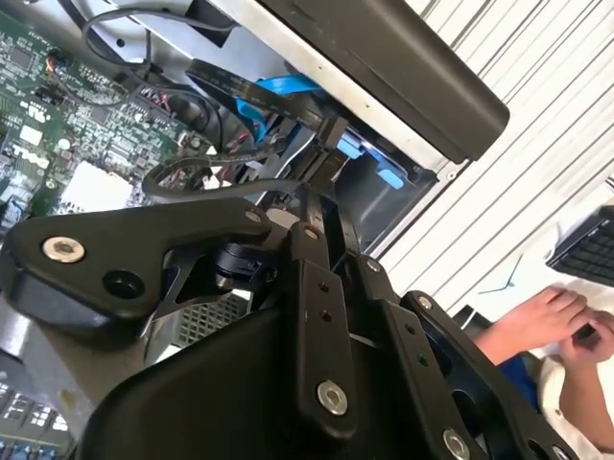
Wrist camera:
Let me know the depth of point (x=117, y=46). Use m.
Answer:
0.288 m
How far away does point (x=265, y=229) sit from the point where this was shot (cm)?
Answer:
11.1 cm
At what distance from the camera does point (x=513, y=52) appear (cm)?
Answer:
32.7 cm
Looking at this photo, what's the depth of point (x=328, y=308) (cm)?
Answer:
8.7 cm
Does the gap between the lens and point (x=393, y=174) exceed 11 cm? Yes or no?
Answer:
Yes
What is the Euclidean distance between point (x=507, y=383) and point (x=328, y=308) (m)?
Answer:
0.053 m
